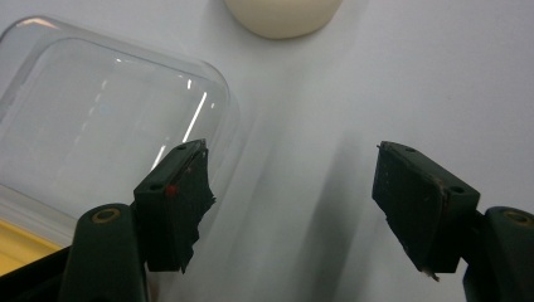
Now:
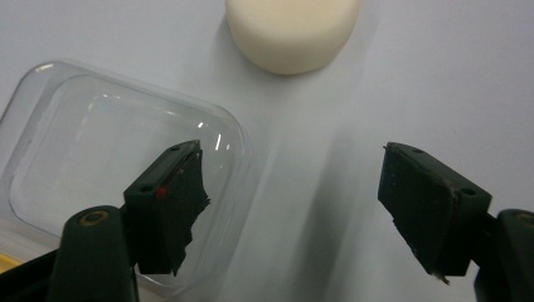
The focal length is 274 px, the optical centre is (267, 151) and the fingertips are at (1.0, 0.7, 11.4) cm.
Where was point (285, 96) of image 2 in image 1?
[276, 61]
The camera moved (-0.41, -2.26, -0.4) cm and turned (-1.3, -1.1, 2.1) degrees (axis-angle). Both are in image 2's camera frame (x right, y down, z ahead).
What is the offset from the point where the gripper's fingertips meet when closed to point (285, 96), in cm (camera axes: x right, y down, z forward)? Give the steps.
Same point in image 1: (276, 61)
Lens distortion: small
With the camera's turn undone = (276, 61) rotated by (1.3, 1.1, -2.1) degrees = (278, 54)
Parallax in y = 54 - 96 = -42 px
Pixels from centre = 54 - 151 = -97 px
Depth = (focal length · move down - pixels from centre · move ahead) / parallax = (274 · (-2.26) - (-97) · (-0.4)) / (-42) = (-619.24 - 38.8) / (-42) = -658.04 / (-42) = 15.7 cm
Right of the camera = (x - centre x) · depth / focal length = (285 - 267) · 15.7 / 274 = 1.0 cm
Down from the camera = (y - centre y) · depth / focal length = (96 - 151) · 15.7 / 274 = -3.2 cm
From the fingertips = (right, down, depth) - fingertips = (1.0, -3.2, 15.7) - (1.0, 0.7, 11.4) = (0.0, -3.9, 4.3) cm
If I closed now, would that point be between the fingertips? no
